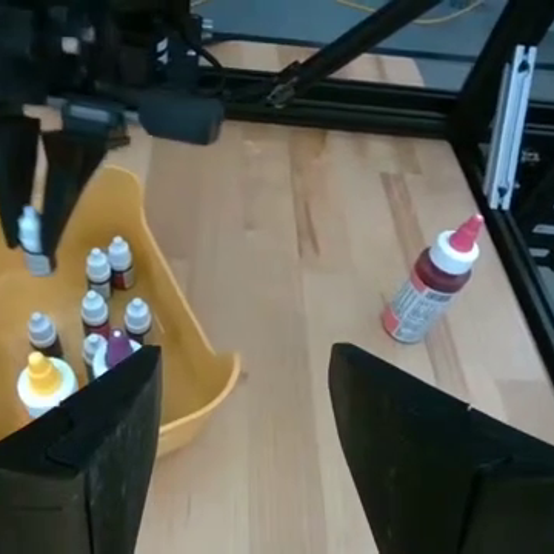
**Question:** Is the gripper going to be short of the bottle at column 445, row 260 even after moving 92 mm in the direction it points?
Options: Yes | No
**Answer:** Yes

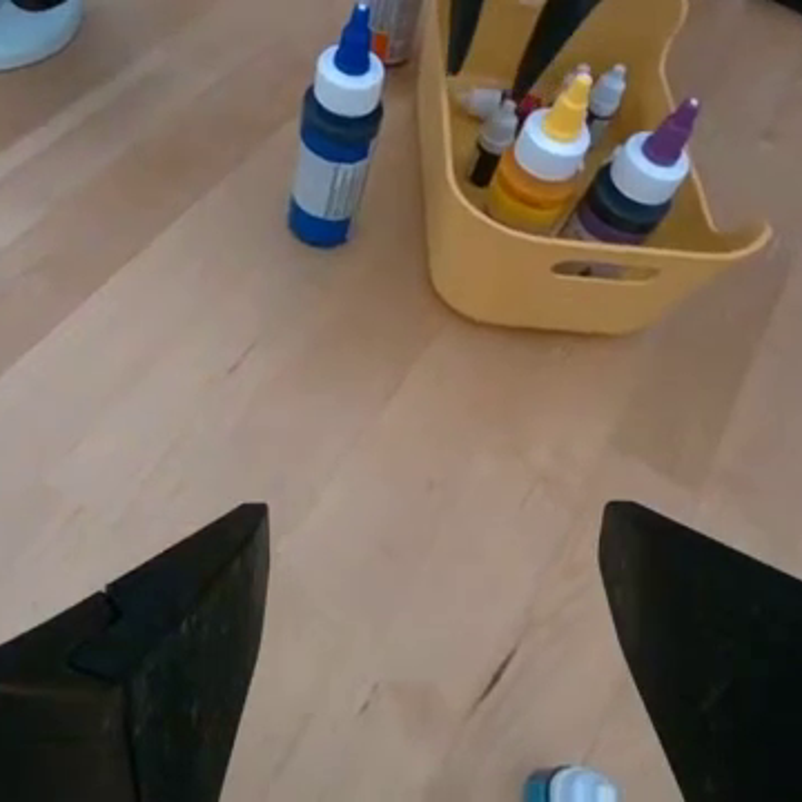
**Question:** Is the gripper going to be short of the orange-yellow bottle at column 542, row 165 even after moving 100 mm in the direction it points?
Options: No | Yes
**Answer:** Yes

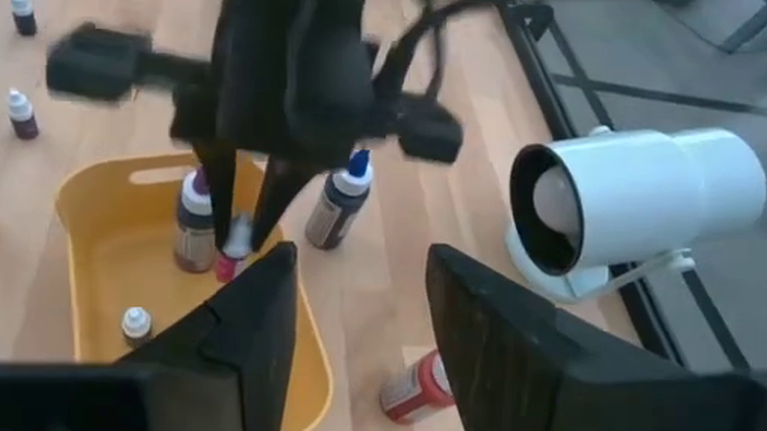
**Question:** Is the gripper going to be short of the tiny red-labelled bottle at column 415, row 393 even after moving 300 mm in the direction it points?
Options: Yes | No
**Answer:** No

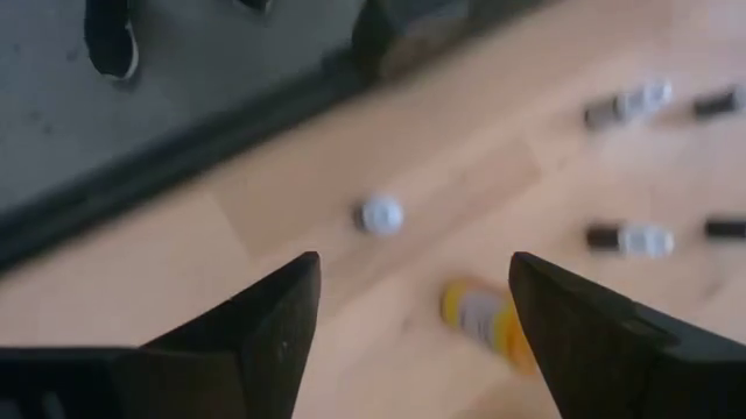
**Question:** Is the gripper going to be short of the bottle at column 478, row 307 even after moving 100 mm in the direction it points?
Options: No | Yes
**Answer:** No

